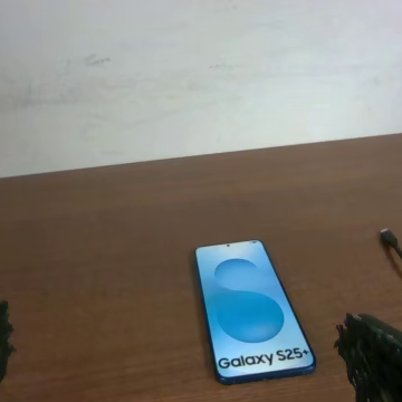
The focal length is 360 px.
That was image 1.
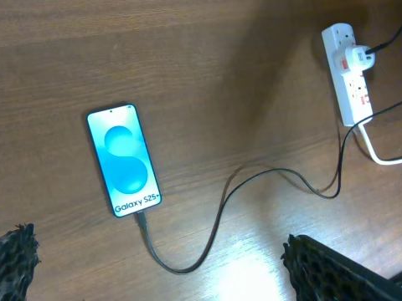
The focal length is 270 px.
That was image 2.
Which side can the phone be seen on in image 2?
Left
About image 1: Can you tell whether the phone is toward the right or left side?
Right
